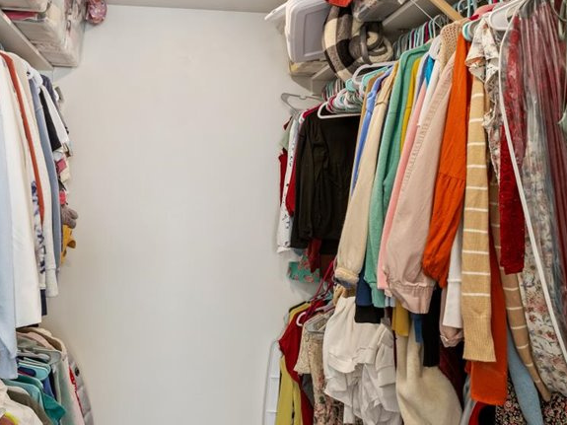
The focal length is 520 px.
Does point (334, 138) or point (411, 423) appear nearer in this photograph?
point (411, 423)

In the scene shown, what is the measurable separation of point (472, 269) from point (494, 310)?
0.35 feet

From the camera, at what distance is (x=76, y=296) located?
2556 millimetres

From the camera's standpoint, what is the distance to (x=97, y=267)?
2577 mm

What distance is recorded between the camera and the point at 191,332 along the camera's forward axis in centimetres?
272

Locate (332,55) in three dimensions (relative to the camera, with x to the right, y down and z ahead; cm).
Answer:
(20, -64, 209)

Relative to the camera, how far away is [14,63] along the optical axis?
141cm

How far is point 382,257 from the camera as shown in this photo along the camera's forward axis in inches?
55.4

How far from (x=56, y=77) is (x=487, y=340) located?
2.26 m

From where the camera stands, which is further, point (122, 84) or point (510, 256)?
point (122, 84)

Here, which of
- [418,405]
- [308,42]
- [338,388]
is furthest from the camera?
[308,42]

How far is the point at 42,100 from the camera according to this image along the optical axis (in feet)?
5.42

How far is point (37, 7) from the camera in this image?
1.62 m

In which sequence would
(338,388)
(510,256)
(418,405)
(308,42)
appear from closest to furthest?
(510,256)
(418,405)
(338,388)
(308,42)

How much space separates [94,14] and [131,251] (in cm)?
119

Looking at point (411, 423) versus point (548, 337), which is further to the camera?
point (411, 423)

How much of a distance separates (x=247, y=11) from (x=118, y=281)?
156 cm

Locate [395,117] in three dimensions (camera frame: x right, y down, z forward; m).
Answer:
(0.32, -0.28, 1.51)

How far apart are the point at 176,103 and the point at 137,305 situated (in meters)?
1.06

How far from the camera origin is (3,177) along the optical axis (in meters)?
1.16

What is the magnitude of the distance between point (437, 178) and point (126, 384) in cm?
203

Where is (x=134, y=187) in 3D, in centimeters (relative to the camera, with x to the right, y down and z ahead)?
(-77, -13, 262)

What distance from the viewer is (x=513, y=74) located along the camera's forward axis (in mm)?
1115
